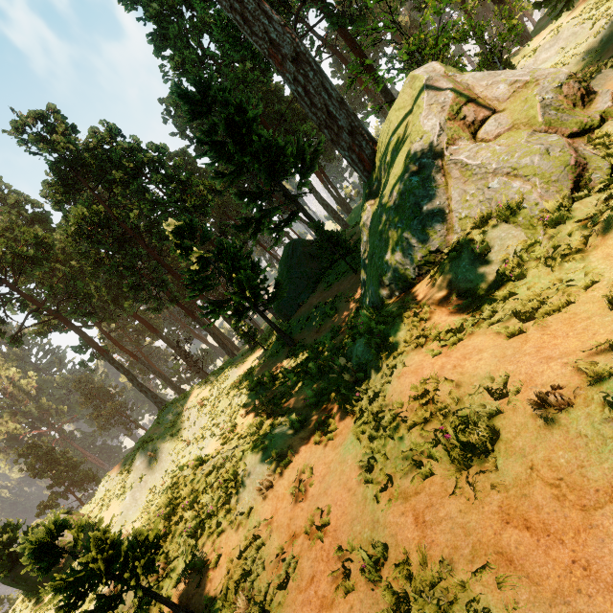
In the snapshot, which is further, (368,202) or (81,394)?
(81,394)

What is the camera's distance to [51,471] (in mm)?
51312

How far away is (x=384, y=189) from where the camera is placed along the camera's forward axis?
11.0 m

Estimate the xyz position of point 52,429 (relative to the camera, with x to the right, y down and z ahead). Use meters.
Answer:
(-59.22, 28.66, 71.38)

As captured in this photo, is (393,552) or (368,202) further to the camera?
(368,202)

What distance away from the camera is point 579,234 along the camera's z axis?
16.6 ft

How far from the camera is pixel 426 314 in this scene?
6879mm

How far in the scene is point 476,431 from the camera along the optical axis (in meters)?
3.83

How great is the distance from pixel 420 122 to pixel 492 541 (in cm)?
994

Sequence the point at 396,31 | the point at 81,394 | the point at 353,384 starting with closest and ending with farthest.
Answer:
the point at 353,384 → the point at 396,31 → the point at 81,394

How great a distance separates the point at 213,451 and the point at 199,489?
1918 millimetres

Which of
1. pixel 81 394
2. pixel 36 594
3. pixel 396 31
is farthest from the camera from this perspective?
pixel 81 394

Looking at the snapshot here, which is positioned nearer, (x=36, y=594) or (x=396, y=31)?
(x=396, y=31)

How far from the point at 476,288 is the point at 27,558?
959 centimetres

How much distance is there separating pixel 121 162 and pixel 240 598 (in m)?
31.5

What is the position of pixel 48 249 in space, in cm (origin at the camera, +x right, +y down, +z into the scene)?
(-2312, -510, 2745)

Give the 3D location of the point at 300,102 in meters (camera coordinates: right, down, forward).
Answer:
(-0.28, -9.04, 13.55)

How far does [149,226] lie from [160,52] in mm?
23528

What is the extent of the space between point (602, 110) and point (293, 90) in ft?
35.7

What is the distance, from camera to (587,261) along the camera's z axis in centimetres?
482

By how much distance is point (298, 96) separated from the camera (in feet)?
43.9

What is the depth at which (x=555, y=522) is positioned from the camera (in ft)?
9.32

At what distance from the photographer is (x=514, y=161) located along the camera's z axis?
651cm
